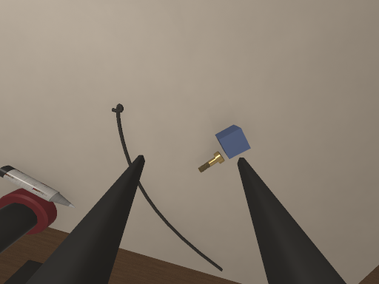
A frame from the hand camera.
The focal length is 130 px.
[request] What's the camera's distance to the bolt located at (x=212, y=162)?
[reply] 21.1 cm.
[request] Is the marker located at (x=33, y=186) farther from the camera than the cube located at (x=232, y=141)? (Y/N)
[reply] Y.
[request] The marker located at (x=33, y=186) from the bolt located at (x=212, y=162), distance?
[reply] 30.4 cm.
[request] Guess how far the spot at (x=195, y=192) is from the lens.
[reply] 24.2 cm.
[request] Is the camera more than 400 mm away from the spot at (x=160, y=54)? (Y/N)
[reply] N.
